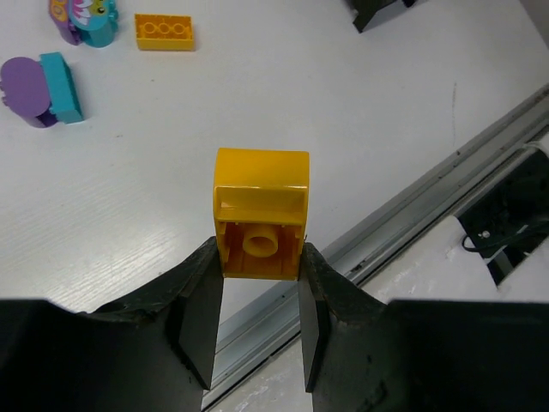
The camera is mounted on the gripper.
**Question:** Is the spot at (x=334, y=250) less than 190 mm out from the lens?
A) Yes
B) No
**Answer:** B

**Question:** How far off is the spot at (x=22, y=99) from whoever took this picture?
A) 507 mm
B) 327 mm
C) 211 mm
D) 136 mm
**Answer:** B

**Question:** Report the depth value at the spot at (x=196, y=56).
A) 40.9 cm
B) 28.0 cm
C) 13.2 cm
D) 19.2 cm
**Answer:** A

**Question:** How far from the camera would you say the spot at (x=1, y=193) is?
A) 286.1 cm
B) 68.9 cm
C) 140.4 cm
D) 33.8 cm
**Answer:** D

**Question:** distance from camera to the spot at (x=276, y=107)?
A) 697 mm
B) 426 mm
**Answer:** B

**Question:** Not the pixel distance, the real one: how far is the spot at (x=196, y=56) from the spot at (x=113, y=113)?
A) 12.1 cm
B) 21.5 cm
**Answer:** A

